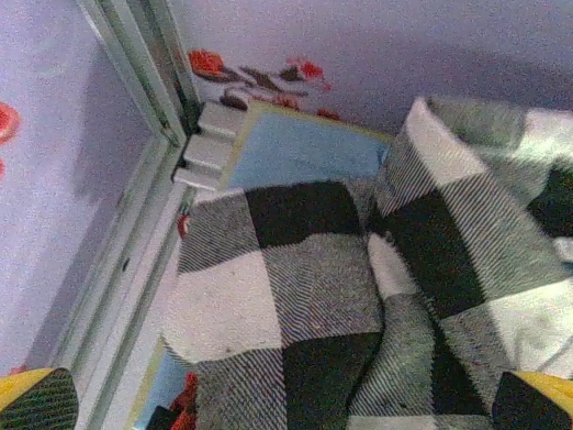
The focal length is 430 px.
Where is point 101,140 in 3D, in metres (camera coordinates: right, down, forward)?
(-0.122, -0.049, 0.282)

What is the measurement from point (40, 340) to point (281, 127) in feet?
0.695

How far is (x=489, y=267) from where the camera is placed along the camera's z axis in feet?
0.406

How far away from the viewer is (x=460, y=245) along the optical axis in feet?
0.417

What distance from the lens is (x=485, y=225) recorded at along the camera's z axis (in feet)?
0.410

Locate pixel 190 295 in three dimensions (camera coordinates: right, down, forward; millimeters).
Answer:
(-30, 25, 134)

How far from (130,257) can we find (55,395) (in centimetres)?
22.2

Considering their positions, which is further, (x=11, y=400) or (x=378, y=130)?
(x=378, y=130)

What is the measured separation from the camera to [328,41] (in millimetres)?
248

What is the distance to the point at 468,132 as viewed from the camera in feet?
0.477

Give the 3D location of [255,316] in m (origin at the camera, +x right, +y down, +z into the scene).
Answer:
(-0.009, 0.029, 0.124)

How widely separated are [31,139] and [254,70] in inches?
5.59

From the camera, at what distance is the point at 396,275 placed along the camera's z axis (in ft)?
0.455

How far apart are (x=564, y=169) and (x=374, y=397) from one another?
9.7 centimetres

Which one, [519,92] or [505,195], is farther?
[519,92]

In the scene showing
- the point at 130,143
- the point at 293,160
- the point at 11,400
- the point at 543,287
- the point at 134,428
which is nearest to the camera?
the point at 11,400

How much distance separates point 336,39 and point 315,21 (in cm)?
1.5

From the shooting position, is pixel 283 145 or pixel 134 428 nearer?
pixel 134 428

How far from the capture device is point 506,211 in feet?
0.411

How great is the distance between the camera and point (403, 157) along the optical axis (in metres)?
0.146

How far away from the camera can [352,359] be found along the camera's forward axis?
12.3cm

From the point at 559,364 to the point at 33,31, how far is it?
254 mm

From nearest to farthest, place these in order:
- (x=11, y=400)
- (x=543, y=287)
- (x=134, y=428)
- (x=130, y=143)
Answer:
1. (x=11, y=400)
2. (x=543, y=287)
3. (x=134, y=428)
4. (x=130, y=143)
